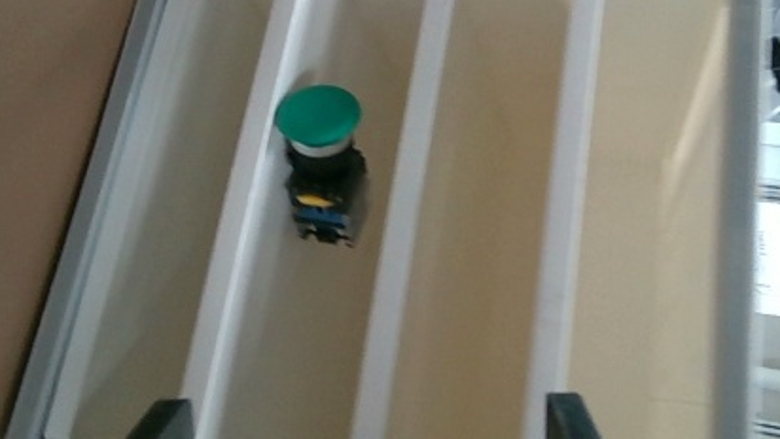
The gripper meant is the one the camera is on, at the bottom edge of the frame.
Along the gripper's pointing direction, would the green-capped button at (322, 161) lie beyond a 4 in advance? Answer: Yes.
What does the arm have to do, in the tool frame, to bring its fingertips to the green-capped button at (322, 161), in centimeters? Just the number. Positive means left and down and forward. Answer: [3.4, -4.0, 17.9]
